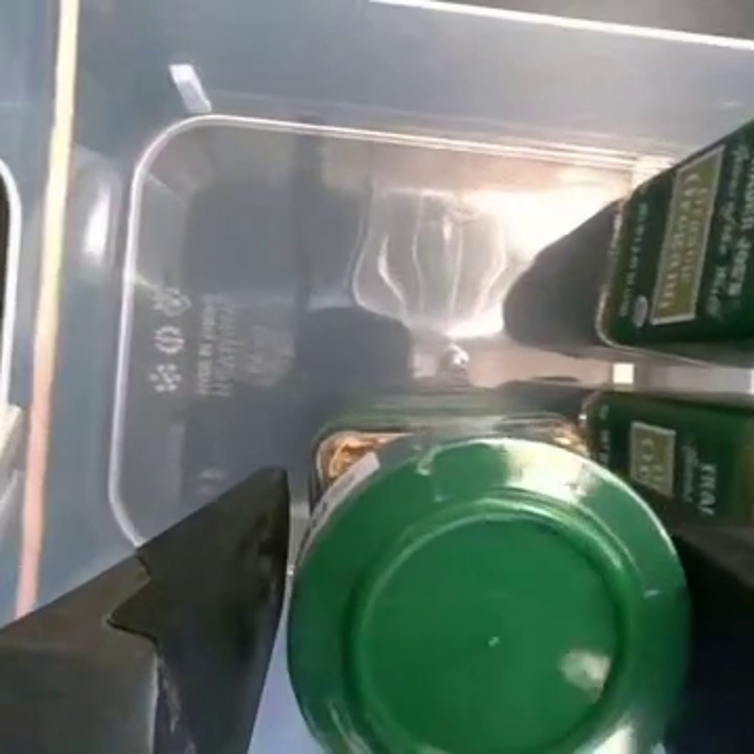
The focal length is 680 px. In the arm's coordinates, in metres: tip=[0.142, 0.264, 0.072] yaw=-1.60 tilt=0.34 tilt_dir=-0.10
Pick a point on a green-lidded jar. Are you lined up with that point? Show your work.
Green-lidded jar: at (484, 597)
Going straight down, the gripper lands at: (440, 497)
Error right in the picture ≈ 0.000 m
Error up in the picture ≈ -0.003 m
Picture right, in the arm's axes = (cos(yaw), sin(yaw)) = (cos(-1.60), sin(-1.60)) = (-0.029, -1.000)
Picture up, in the arm's axes = (-sin(yaw), cos(yaw)) = (1.000, -0.029)
Move = error right × picture right + error up × picture up = 0.000 × (-0.029, -1.000) + (-0.003) × (1.000, -0.029) = (-0.003, 0.000) m
Target = tip + move = (0.142, 0.264) + (-0.003, 0.000) = (0.139, 0.264) m
Length of the move = √((-0.003)² + 0.000²) = 0.003 m
Lined up (within 0.02 m)? 0.003 < 0.02, so yes
